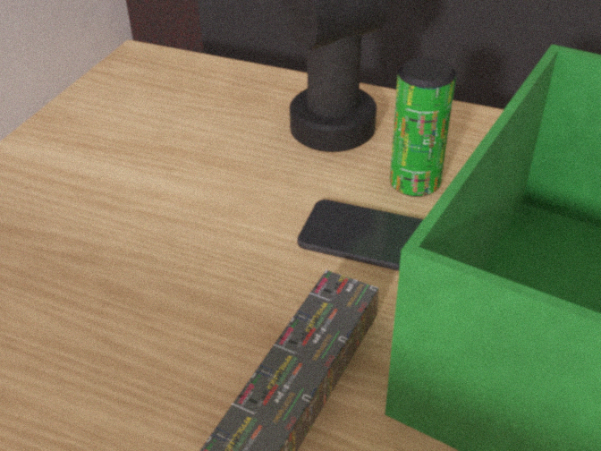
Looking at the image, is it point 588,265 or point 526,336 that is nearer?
point 526,336

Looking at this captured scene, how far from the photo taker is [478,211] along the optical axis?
567 mm

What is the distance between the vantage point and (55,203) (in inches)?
29.79

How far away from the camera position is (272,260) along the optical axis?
2.252ft

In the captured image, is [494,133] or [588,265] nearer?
[494,133]

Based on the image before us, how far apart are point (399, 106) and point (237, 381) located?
30.1 centimetres

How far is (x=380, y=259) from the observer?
2.210 ft

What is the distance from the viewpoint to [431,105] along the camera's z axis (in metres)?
0.679

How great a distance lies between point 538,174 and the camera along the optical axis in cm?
71.2

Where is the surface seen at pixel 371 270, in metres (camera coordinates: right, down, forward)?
(0.065, 0.041, 0.675)

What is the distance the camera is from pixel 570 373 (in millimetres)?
432

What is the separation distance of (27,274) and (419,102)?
39.9cm

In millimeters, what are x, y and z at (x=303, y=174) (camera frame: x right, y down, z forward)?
(3, -55, 788)

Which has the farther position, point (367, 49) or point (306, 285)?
point (367, 49)

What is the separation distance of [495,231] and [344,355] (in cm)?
19.2

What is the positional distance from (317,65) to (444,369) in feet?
1.296

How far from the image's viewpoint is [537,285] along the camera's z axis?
0.653 metres

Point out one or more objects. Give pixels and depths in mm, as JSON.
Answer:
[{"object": "phone", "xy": [357, 233], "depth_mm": 702}, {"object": "can", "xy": [421, 125], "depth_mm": 694}]
